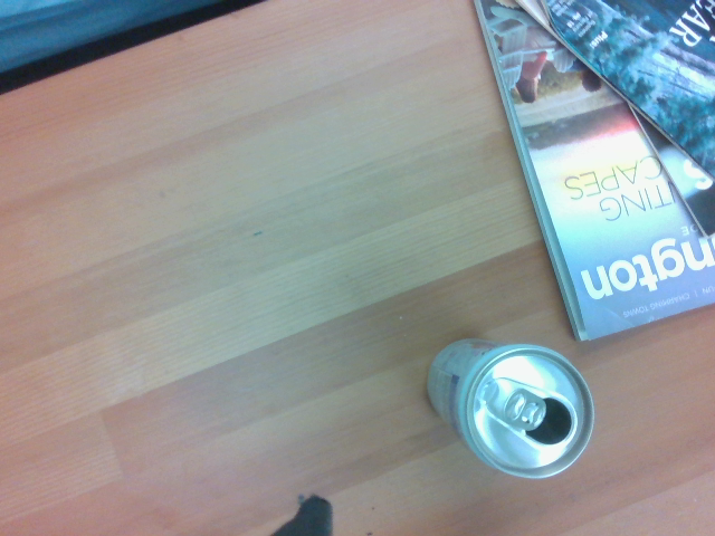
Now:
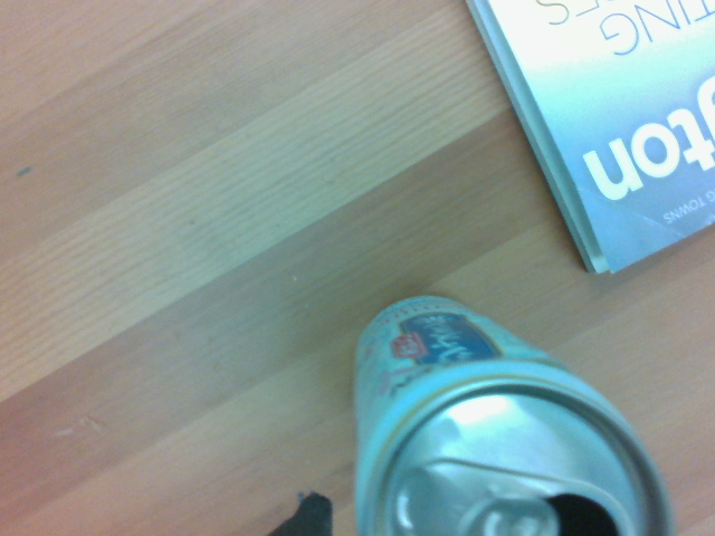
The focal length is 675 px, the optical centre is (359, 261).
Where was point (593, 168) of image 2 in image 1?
[586, 279]
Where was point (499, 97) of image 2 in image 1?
[536, 233]
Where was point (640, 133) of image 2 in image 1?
[615, 264]
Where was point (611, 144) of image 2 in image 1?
[597, 268]
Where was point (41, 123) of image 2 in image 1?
[273, 207]
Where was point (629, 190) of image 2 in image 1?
[604, 295]
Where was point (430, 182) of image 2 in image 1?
[489, 274]
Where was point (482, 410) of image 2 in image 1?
[519, 361]
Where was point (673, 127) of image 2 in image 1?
[634, 264]
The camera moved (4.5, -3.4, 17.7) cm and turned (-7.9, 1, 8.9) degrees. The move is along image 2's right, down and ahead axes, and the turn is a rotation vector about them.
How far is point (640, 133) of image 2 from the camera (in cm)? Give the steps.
Match in image 1: (615, 264)
Lens distortion: small
With the camera's turn undone = (615, 264) rotated by (7.9, -1, -8.9) degrees = (595, 132)
Disparity in x = 595 - 640 = -45 px
Pixels from centre = 595 - 359 = 236 px
Depth = (focal length * move right - pixels from centre * move ahead) / disparity = (675 * 4.5 - 236 * 17.7) / (-45) = (3037.5 - 4177.2) / (-45) = -1139.7 / (-45) = 25.3 cm
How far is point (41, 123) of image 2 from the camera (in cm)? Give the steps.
Match in image 1: (273, 207)
Lens distortion: small
With the camera's turn undone = (273, 207) rotated by (7.9, -1, -8.9) degrees = (244, 127)
Disparity in x = 244 - 41 = 203 px
Pixels from centre = 244 - 359 = -115 px
Depth = (focal length * move right - pixels from centre * move ahead) / disparity = (675 * 4.5 - (-115) * 17.7) / 203 = (3037.5 - (-2035.5)) / 203 = 5073 / 203 = 25.0 cm
